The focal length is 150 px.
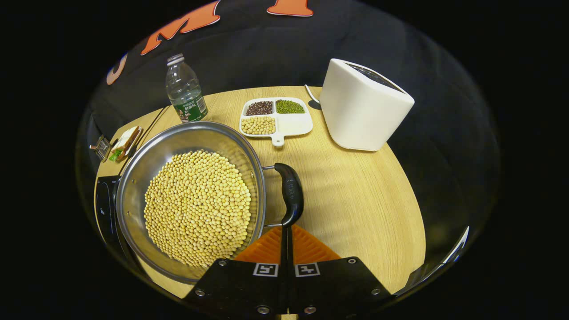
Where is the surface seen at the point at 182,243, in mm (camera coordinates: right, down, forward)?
(-155, 123, 163)

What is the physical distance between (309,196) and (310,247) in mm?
133

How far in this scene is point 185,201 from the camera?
0.202 metres

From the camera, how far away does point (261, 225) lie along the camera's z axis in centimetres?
14.2

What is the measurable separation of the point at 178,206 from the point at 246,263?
0.655 feet

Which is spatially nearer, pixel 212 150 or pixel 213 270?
pixel 213 270

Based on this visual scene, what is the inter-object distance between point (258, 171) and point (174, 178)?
0.178 metres

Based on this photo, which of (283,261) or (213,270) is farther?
(283,261)

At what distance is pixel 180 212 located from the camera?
190mm

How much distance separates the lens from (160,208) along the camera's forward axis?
0.185m

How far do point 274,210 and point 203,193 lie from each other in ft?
0.393

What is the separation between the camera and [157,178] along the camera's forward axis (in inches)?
8.25

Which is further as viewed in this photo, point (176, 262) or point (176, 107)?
point (176, 107)

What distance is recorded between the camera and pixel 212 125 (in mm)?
208

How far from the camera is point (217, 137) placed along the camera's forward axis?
219mm

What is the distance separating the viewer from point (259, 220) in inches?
5.69

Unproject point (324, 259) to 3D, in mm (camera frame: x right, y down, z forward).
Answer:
(28, 65, 79)

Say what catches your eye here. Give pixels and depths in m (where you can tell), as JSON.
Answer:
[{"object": "water bottle", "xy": [184, 95]}, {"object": "steel pot", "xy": [186, 138], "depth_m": 0.221}, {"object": "wooden table", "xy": [364, 200]}, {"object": "black induction cooktop", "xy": [104, 204]}, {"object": "white appliance", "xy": [362, 106]}]
